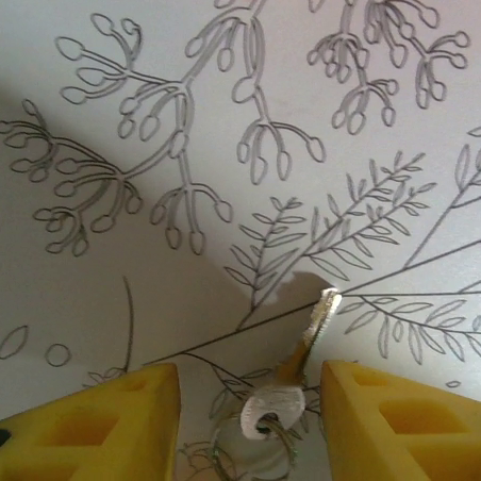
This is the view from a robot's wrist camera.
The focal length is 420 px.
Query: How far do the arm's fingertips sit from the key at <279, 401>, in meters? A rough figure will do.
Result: 0.01 m
